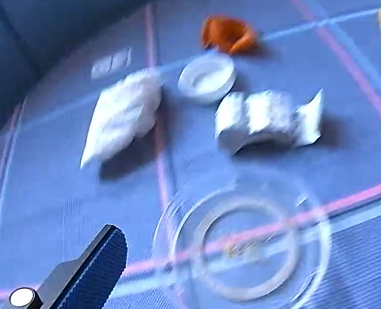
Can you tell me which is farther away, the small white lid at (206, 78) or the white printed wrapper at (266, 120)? The small white lid is deeper.
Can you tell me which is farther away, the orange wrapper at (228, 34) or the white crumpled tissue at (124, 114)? The orange wrapper is deeper.
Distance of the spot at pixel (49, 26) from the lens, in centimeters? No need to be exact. That's 38 centimeters.
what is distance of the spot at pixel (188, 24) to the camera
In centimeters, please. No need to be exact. Depth: 31 centimeters.
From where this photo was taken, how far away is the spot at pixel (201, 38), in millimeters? It's roughly 268 millimeters from the lens.
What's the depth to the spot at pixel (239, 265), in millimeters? The camera is 159 millimeters from the spot at pixel (239, 265).
